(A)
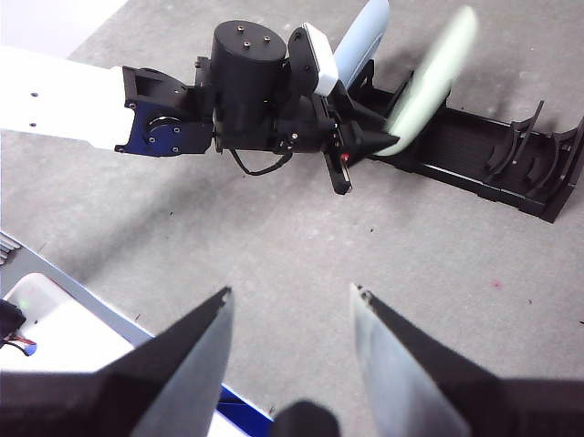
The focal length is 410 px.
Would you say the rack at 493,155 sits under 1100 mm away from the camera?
yes
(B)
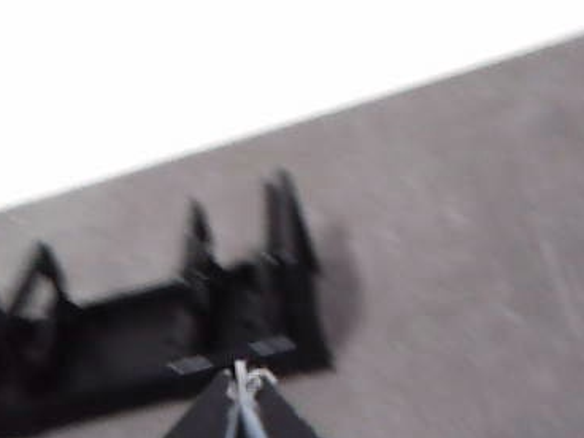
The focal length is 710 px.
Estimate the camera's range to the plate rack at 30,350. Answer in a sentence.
From the look of it, the plate rack at 30,350 is 452 mm from the camera.
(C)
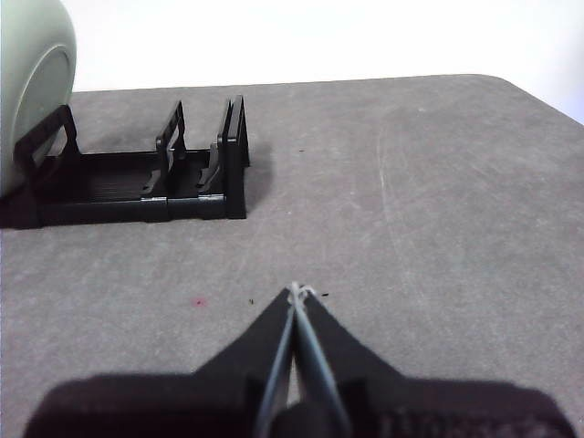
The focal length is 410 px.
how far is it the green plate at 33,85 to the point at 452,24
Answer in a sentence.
The green plate at 33,85 and the point at 452,24 sit about 617 mm from each other.
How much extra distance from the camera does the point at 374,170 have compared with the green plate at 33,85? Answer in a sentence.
The point at 374,170 is farther from the camera than the green plate at 33,85 by 122 mm.
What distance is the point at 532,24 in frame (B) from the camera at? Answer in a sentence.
The camera's distance to the point at 532,24 in frame (B) comes out to 736 mm.
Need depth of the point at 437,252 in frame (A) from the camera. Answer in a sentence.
The estimated depth of the point at 437,252 in frame (A) from the camera is 511 mm.
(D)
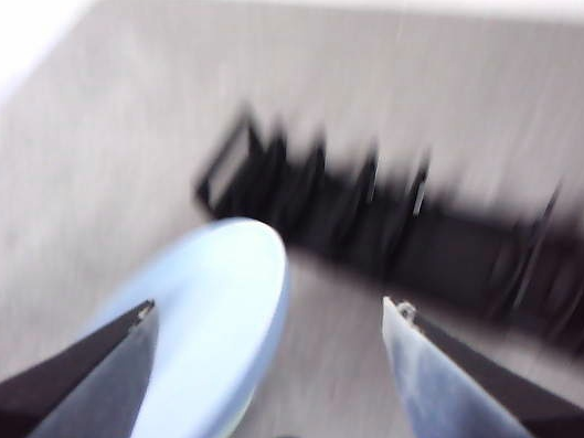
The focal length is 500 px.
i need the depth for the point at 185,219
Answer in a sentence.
The distance from the camera to the point at 185,219 is 625 mm.
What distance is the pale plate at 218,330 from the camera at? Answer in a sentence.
The pale plate at 218,330 is at a depth of 363 mm.
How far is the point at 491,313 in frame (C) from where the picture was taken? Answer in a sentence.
The picture puts the point at 491,313 in frame (C) at a depth of 277 mm.
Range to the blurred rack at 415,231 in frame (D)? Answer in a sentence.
From where the picture was taken, the blurred rack at 415,231 in frame (D) is about 517 mm away.
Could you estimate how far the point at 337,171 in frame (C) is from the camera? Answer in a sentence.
In camera coordinates, the point at 337,171 in frame (C) has a depth of 451 mm.
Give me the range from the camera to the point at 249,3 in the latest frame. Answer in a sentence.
The estimated depth of the point at 249,3 in the latest frame from the camera is 819 mm.
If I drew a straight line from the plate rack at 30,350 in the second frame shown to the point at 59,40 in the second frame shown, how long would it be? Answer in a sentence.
The Euclidean distance from the plate rack at 30,350 in the second frame shown to the point at 59,40 in the second frame shown measures 381 mm.
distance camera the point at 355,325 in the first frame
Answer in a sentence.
The estimated depth of the point at 355,325 in the first frame from the camera is 125 mm.
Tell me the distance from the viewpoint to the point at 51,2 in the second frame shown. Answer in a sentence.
The scene depth at the point at 51,2 in the second frame shown is 702 mm.
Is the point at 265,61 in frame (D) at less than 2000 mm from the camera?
yes
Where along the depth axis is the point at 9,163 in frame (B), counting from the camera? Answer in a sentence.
The point at 9,163 in frame (B) appears at a camera distance of 776 mm.
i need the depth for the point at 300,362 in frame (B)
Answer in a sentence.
The scene depth at the point at 300,362 in frame (B) is 410 mm.
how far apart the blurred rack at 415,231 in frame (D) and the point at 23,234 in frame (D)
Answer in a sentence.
The distance from the blurred rack at 415,231 in frame (D) to the point at 23,234 in frame (D) is 530 mm.
